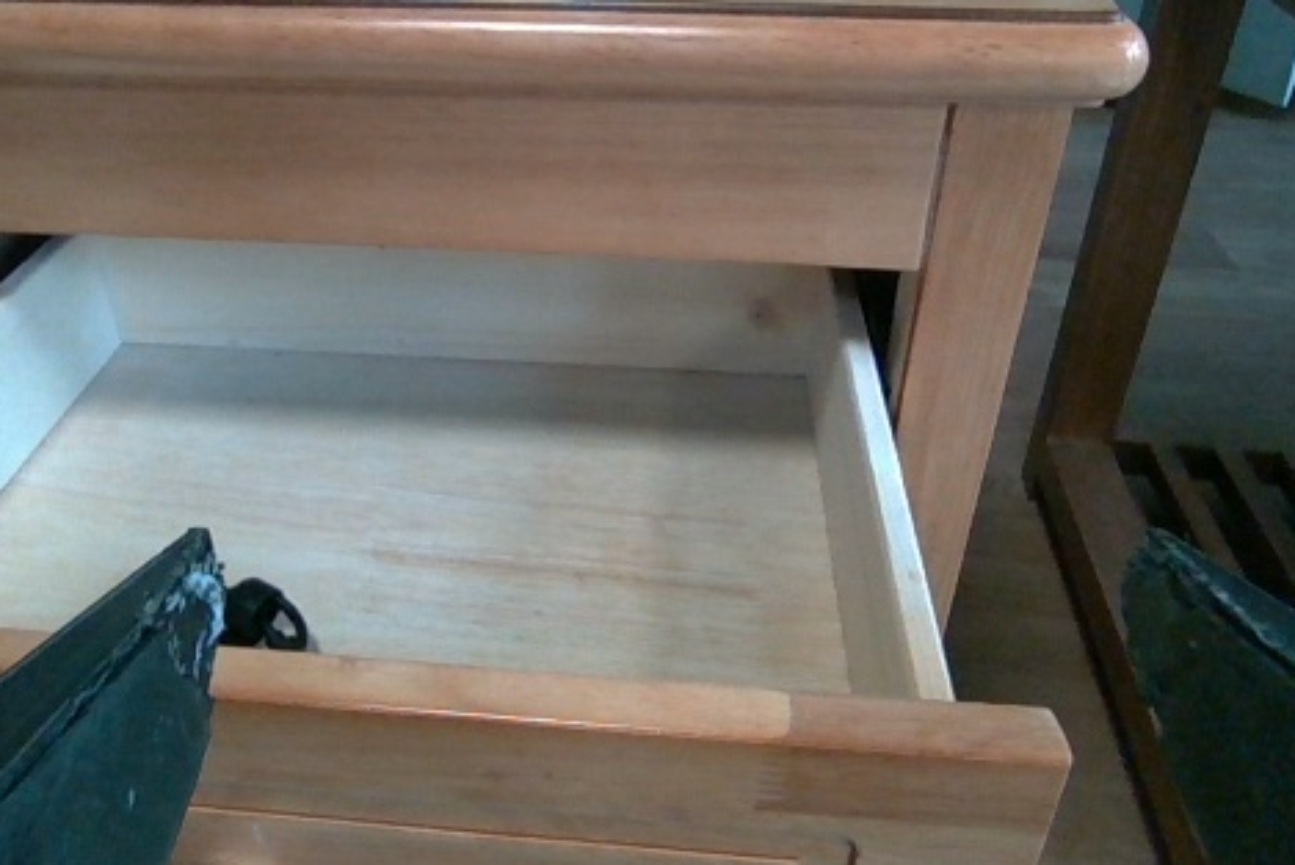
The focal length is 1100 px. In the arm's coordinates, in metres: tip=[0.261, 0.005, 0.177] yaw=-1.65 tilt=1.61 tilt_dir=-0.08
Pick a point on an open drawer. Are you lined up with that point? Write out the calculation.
Open drawer: pixel (509, 518)
Spot straight below the gripper: below the picture
Offset right in the picture: about -0.036 m
Offset up in the picture: about 0.266 m
Picture right, in the arm's axes = (cos(yaw), sin(yaw)) = (cos(-1.65), sin(-1.65)) = (-0.079, -0.997)
Picture up, in the arm's axes = (-sin(yaw), cos(yaw)) = (0.997, -0.079)
Move = offset right * picture right + offset up * picture up = -0.036 * (-0.079, -0.997) + 0.266 * (0.997, -0.079) = (0.268, 0.015) m
Goal = tip + move = (0.261, 0.005) + (0.268, 0.015) = (0.529, 0.020) m
Length of the move = sqrt(0.268^2 + 0.015^2) = 0.268 m
Lined up (within 0.02 m)? 0.268 >= 0.02, so no
